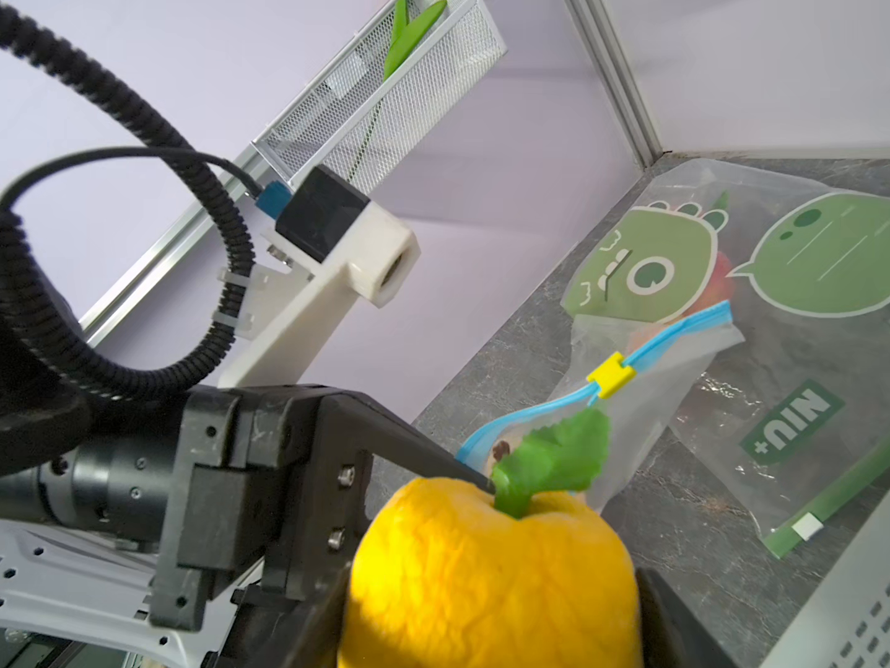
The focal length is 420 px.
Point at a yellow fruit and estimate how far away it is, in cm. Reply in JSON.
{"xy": [489, 649], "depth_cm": 7.4}
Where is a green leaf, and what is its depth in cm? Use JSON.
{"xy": [415, 32], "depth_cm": 45.3}
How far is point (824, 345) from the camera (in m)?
0.301
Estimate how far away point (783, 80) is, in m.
0.471
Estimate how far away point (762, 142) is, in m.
0.545
